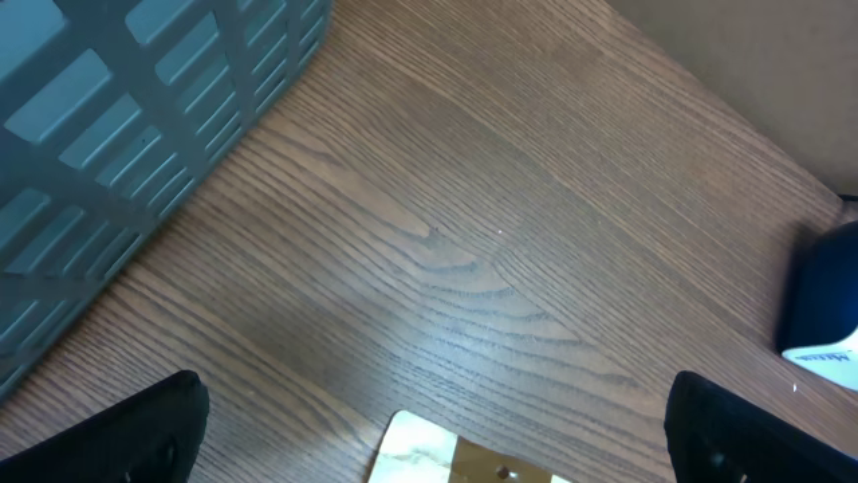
What lateral correction lines the TCP up with the large grey plastic basket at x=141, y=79?
A: 8 centimetres to the right B: 8 centimetres to the left
-> B
Robot, how far up or down in your own frame do you need to shift to line up with the large grey plastic basket?
A: 6 centimetres up B: 6 centimetres down
-> A
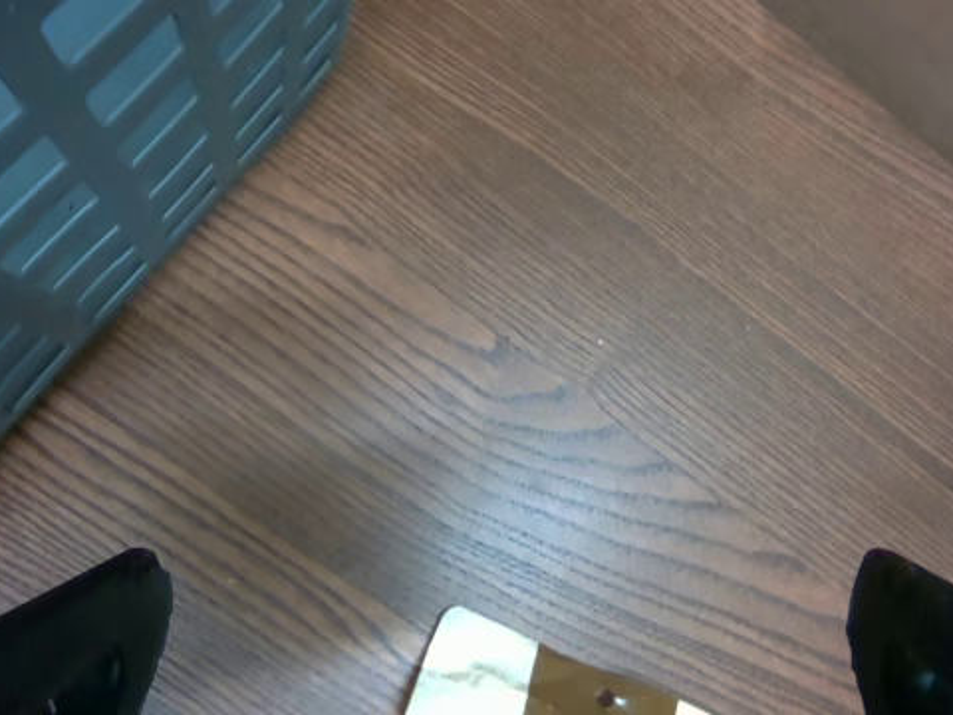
What lateral correction lines the TCP up with the large grey plastic basket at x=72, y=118?
A: 9 centimetres to the right B: 9 centimetres to the left
-> B
Robot, how far up or down in your own frame do you need to shift to line up with the large grey plastic basket?
A: 6 centimetres up B: 6 centimetres down
-> A
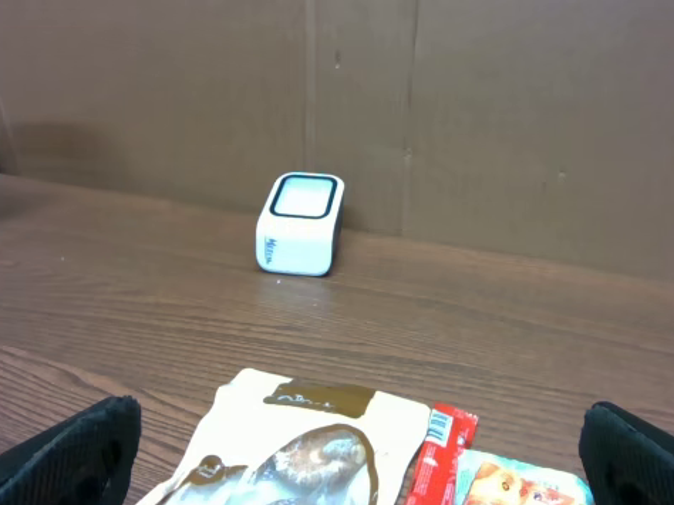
What lateral correction lines the TCP up with the teal packet at x=504, y=484?
A: 7 centimetres to the left B: 7 centimetres to the right
-> B
Robot, how far up or down in your own frame do you need to shift to line up with the red packet at x=454, y=424?
A: 18 centimetres up B: 18 centimetres down
-> B
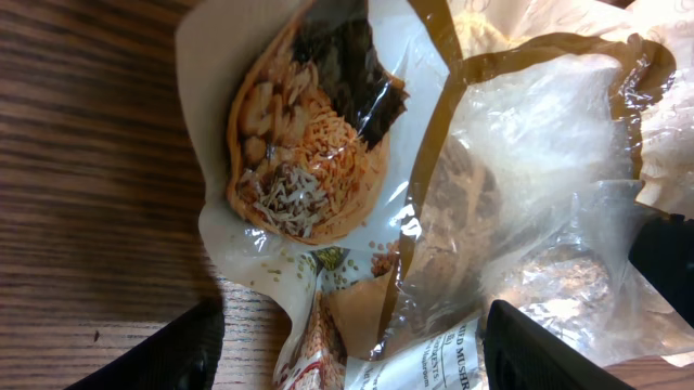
What lateral correction lines the TCP up with the packet at x=526, y=80?
A: 4 centimetres to the right B: 4 centimetres to the left
-> A
Robot, how far up or down in your own frame do you need to shift to line up with the packet at x=526, y=80?
A: 6 centimetres up B: 6 centimetres down
-> A
